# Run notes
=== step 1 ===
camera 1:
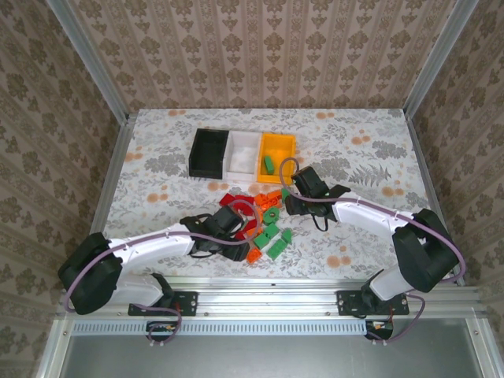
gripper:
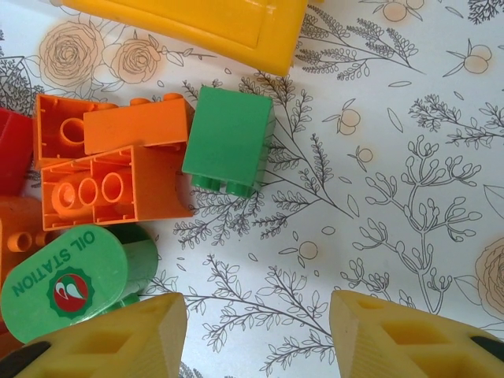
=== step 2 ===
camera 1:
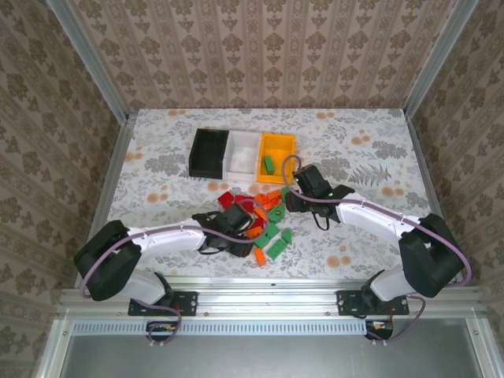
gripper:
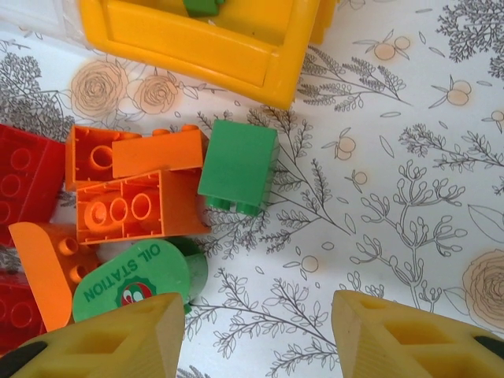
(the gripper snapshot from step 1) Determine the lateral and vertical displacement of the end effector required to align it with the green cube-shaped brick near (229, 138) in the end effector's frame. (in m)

left by 0.011 m, then up by 0.036 m

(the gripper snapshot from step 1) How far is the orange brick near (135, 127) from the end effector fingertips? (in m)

0.091 m

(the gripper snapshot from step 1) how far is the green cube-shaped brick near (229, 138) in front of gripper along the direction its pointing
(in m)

0.056 m

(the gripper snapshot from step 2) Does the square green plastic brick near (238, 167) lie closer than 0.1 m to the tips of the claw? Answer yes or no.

yes

